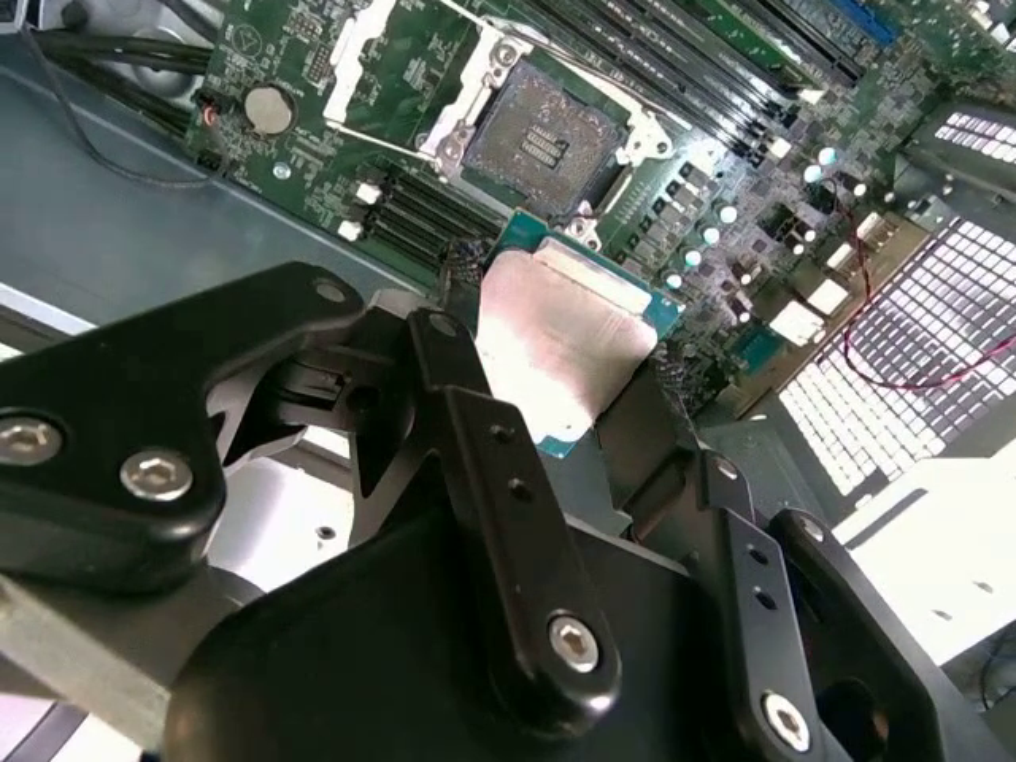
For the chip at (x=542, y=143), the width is 5.8 cm.
